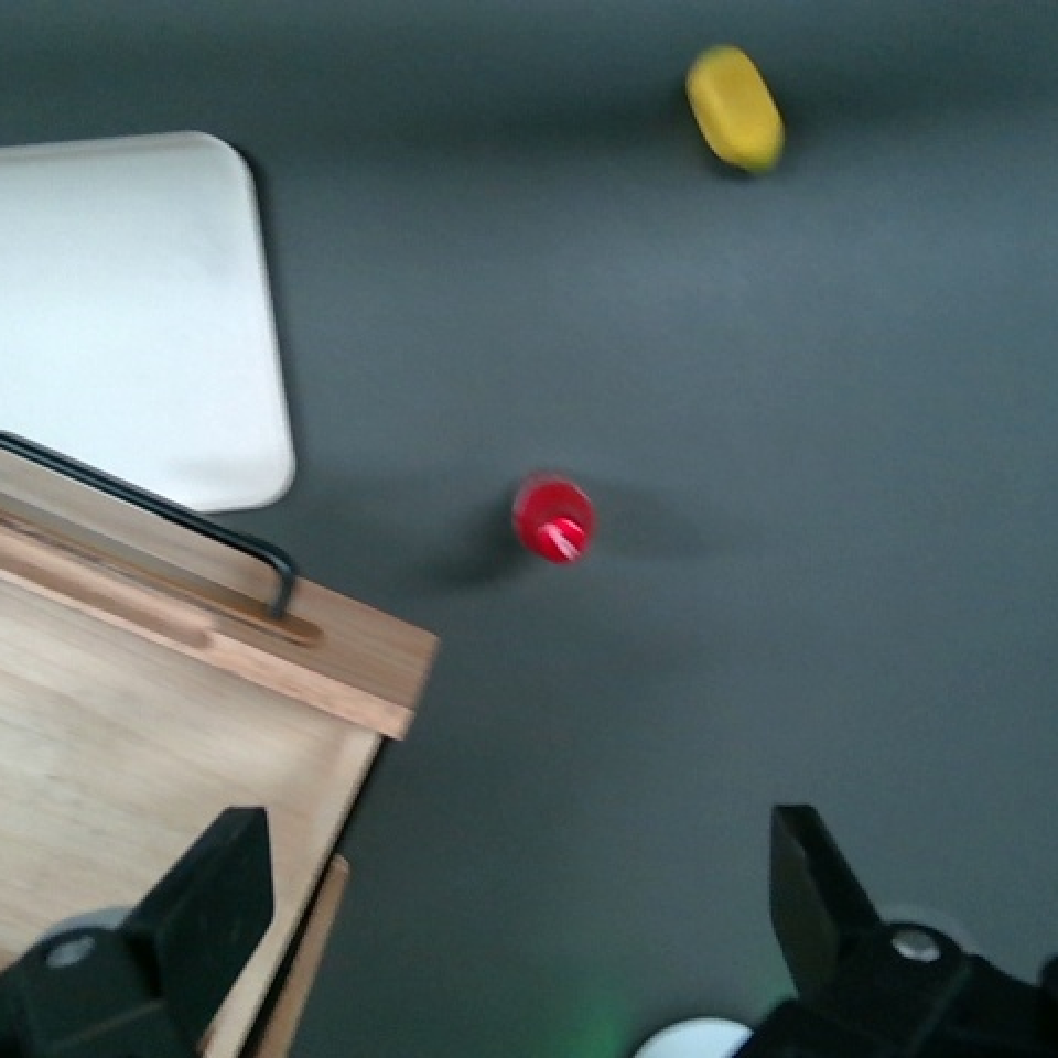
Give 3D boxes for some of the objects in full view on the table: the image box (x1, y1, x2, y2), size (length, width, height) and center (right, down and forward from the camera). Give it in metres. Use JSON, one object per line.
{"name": "red bottle", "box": [514, 474, 595, 564], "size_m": [0.043, 0.043, 0.191], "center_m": [0.012, -0.015, 0.579]}
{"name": "yellow object", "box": [685, 46, 785, 172], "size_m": [0.088, 0.051, 0.042], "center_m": [0.148, -0.303, 0.615]}

